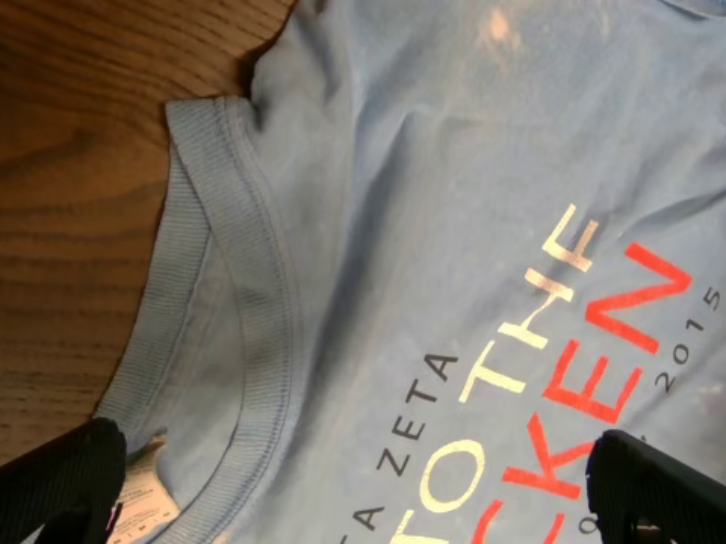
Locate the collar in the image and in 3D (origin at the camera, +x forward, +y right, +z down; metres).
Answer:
(224, 272), at (0.166, -0.047, 0.000)

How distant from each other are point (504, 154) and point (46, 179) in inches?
6.11

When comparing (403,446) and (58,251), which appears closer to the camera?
(58,251)

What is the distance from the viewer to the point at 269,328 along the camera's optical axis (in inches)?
6.95

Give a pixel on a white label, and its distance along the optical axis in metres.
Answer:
(144,484), 0.170 metres

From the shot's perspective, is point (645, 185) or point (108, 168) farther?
point (645, 185)

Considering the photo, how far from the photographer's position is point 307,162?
0.17 m

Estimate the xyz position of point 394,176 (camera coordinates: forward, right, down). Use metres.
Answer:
(0.176, 0.011, -0.034)

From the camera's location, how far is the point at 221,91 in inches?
5.99

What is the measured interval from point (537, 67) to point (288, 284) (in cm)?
12.3

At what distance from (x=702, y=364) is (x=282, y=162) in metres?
0.25

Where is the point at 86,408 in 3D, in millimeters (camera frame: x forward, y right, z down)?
(164, -93, 46)

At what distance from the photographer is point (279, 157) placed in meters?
0.16

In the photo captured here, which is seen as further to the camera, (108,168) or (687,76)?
(687,76)

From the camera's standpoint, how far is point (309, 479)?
0.649 ft

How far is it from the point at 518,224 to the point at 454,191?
0.03 metres

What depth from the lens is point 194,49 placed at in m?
0.15

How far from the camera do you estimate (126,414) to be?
167mm

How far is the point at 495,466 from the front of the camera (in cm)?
23.2
